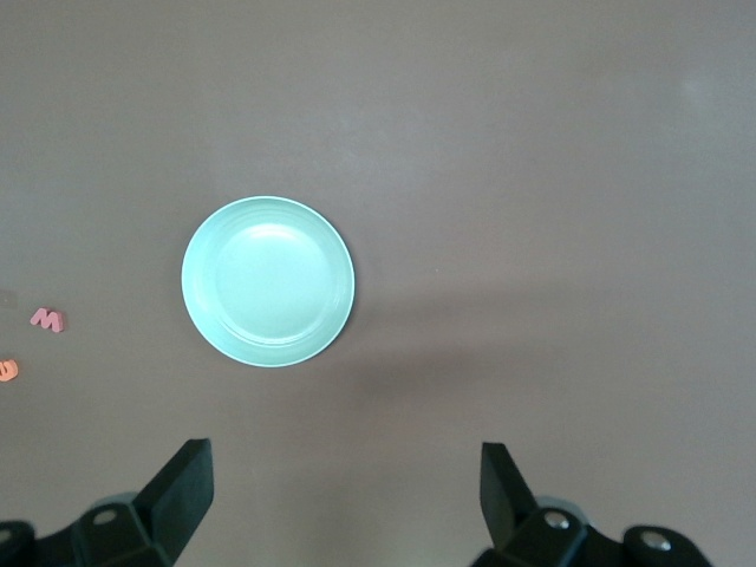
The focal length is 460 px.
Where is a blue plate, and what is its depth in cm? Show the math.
Location: (266, 272)
Endpoints: (182, 281), (353, 281)
Size in pixels = 353 − 182 = 171 px
True size ≈ 19.7 cm
Depth = focal length × true size ÷ size in pixels = 460 × 19.7 ÷ 171 = 53.0 cm
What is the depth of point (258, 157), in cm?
52.8
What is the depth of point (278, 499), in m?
0.589
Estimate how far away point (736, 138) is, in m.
0.521
